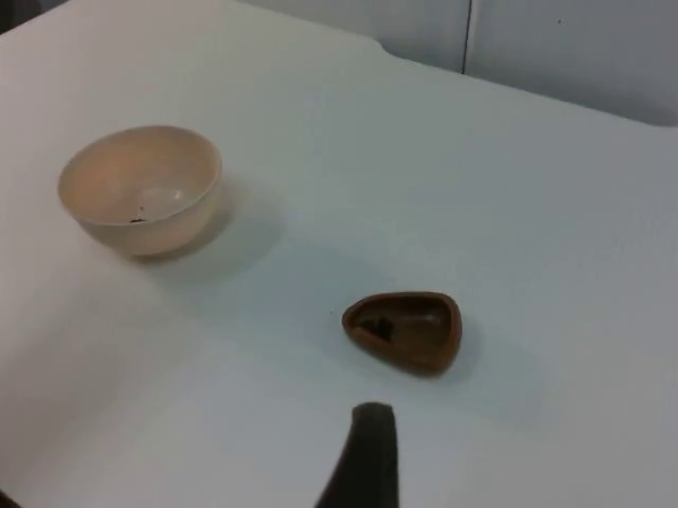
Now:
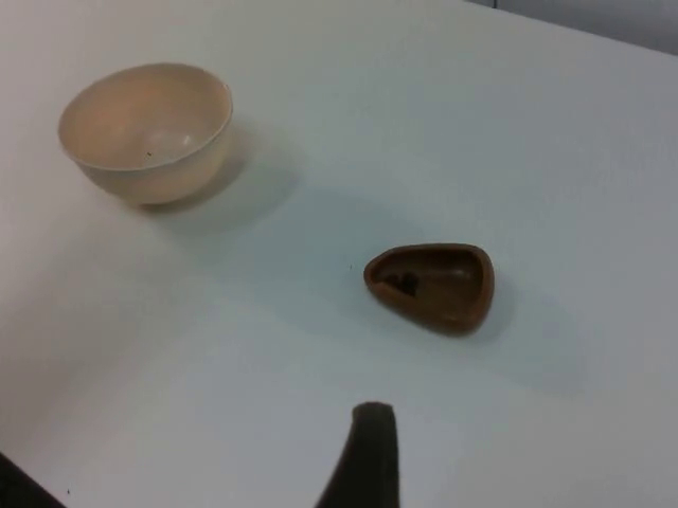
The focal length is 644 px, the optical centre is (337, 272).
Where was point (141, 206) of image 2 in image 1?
[135, 257]
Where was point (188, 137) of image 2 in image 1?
[178, 192]
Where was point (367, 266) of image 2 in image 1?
[345, 312]
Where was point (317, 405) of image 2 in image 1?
[299, 443]
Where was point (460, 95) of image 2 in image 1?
[431, 154]
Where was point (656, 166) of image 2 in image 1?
[609, 219]
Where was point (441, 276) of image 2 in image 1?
[413, 321]
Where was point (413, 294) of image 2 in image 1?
[388, 339]
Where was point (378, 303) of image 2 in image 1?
[356, 346]
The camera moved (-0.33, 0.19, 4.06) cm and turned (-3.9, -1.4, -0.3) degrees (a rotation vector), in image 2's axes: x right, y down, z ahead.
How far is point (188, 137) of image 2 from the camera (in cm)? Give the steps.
In image 1: (178, 192)
Lens distortion: small
Corrected for the turn = (178, 192) rotated by (3.9, 1.4, 0.3) degrees = (194, 147)
Parallax in y = 147 − 137 = 10 px
Pixels from centre = 147 − 272 = -125 px
Depth = (focal length × move down − pixels from centre × move ahead) / parallax = (644 × 0.19 − (-125) × 4.06) / 10 = (122.36 − (-507.5)) / 10 = 629.86 / 10 = 63.0 cm
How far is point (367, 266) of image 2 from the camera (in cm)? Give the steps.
In image 1: (345, 312)
Lens distortion: small
Corrected for the turn = (345, 312) rotated by (3.9, 1.4, 0.3) degrees = (361, 268)
Parallax in x = 361 − 367 = -6 px, too small to triangulate
Depth ≈ 48.5 cm
